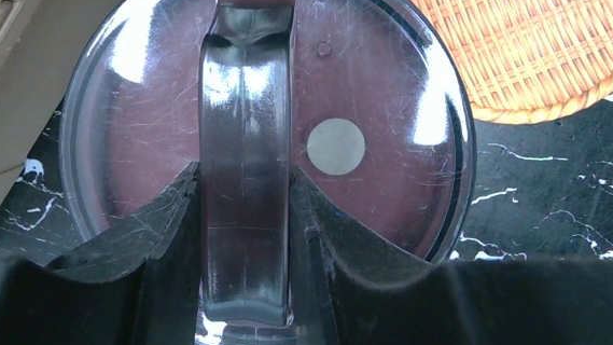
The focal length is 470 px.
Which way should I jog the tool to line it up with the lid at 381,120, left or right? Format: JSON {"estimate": "right"}
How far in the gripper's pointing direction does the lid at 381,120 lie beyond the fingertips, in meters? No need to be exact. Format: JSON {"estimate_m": 0.02}
